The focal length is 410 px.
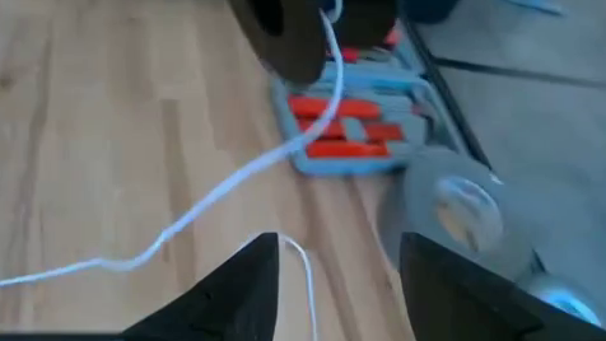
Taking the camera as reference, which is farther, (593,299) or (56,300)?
(593,299)

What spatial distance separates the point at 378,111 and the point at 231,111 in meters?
0.16

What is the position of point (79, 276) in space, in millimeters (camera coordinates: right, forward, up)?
(-150, 272, -72)

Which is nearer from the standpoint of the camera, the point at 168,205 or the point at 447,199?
the point at 168,205

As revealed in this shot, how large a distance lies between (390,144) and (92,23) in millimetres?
316

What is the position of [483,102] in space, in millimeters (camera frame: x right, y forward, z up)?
(908, 2061, 343)

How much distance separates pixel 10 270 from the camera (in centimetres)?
26.0

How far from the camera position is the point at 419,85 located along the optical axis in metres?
0.49

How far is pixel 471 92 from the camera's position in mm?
2072

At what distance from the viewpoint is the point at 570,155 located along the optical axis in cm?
208.3

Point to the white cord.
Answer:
(228,182)

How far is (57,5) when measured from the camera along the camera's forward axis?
0.40 m

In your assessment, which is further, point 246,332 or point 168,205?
point 168,205

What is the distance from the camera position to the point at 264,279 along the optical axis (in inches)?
3.07

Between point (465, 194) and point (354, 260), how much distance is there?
13.7 cm

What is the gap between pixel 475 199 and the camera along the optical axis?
401 mm

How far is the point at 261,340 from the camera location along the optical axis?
0.08 meters

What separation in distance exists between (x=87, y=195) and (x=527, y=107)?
2.36m
